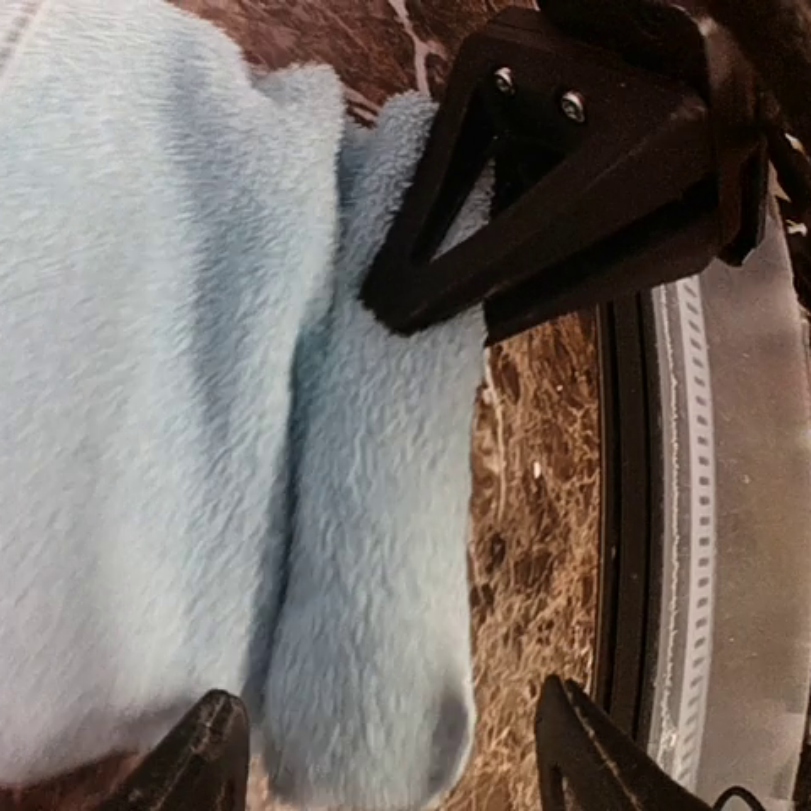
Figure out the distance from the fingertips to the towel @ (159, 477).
About 6.1 centimetres

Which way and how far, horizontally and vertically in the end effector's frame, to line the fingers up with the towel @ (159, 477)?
4.4 centimetres to the left and 3.3 centimetres up

